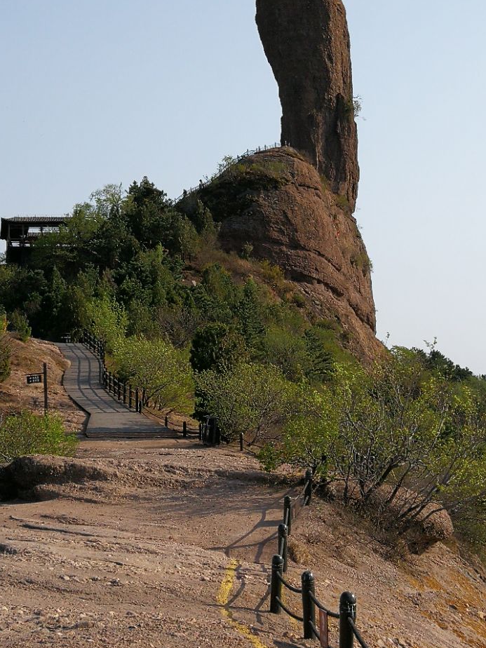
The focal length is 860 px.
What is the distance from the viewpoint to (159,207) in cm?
6213

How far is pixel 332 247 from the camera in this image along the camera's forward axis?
6421 centimetres

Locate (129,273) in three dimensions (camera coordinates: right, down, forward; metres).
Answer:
(-7.24, -3.24, 54.85)

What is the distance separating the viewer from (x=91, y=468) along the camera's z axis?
52.7 feet

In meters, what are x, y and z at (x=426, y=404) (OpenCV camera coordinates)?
(3.48, 1.52, 16.60)

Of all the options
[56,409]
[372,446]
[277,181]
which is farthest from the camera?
[277,181]

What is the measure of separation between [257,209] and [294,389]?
3946cm

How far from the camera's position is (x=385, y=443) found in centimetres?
1543

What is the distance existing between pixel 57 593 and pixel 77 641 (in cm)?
193

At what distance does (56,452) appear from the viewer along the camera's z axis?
18446 millimetres

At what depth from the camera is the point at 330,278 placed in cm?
6246

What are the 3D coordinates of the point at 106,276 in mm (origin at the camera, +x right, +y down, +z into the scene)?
(-8847, -3064, 55661)

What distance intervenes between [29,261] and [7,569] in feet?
186

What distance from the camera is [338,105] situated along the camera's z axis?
233ft

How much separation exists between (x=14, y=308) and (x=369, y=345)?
82.2 ft

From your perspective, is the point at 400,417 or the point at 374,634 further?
the point at 400,417

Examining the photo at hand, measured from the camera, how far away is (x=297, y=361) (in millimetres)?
37599

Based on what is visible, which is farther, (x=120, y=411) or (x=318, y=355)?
(x=318, y=355)

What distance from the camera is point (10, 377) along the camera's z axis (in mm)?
37066

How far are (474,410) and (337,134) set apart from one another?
185 feet

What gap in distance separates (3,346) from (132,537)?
2506 cm

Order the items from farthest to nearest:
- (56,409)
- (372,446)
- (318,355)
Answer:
(318,355)
(56,409)
(372,446)

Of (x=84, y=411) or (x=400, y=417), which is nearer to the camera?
(x=400, y=417)
